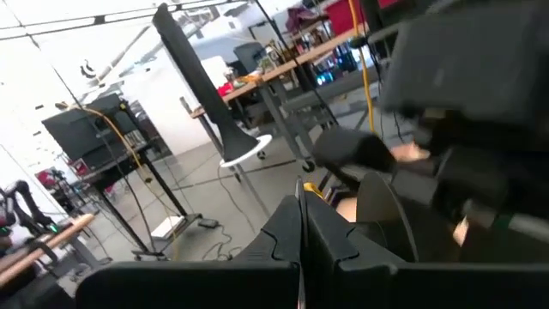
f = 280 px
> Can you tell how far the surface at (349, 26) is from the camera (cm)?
170.4 centimetres
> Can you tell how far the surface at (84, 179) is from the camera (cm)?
216.3 centimetres
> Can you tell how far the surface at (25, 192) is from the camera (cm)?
198.1 centimetres
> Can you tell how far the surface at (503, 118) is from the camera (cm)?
7.1 centimetres
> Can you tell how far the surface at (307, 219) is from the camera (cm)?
8.5 centimetres
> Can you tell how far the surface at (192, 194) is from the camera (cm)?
382.5 centimetres
